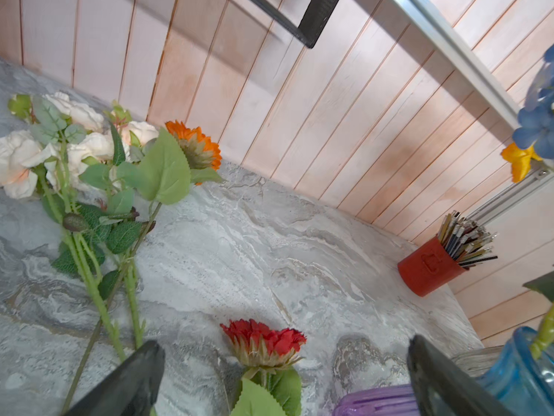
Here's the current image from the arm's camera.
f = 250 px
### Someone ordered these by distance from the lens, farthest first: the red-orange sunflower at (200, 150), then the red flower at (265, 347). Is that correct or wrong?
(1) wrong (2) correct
(2)

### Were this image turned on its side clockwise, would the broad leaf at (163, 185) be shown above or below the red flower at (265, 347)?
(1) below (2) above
(2)

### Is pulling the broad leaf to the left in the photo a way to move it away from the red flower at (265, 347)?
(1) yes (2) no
(1)

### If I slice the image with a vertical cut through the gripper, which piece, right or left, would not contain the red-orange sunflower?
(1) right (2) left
(1)

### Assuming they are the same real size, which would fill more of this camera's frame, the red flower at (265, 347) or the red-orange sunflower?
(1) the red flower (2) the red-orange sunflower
(1)

